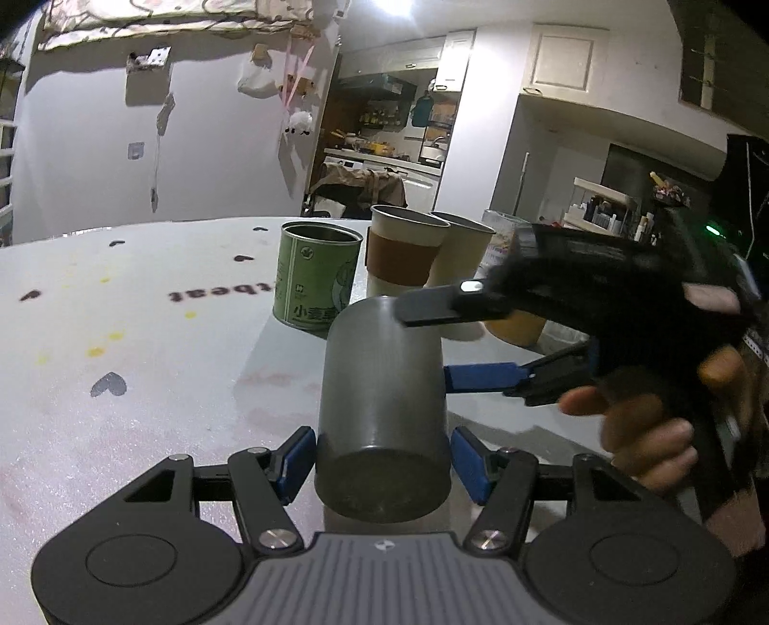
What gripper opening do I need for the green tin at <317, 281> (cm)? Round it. 7 cm.
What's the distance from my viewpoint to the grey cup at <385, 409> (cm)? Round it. 13 cm.
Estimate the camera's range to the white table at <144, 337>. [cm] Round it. 24 cm.
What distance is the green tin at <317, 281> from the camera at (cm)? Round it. 28 cm.
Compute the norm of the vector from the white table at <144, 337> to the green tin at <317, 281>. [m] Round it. 0.15 m.
